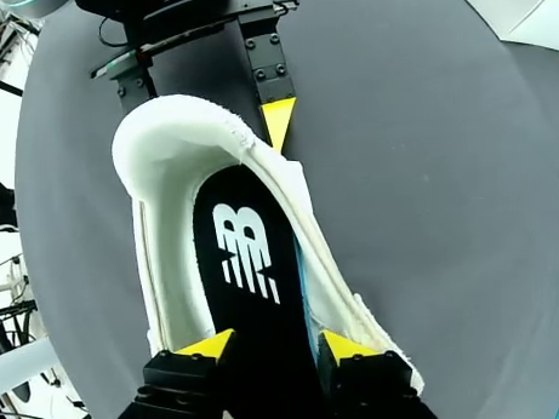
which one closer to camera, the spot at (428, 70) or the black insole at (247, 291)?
black insole at (247, 291)
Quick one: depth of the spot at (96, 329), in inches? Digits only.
7.2
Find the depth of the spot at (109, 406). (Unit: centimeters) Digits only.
17.5
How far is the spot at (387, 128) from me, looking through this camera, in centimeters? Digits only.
17.6
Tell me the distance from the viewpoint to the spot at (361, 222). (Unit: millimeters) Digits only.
171
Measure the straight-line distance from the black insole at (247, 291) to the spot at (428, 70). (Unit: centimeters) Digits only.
23.3
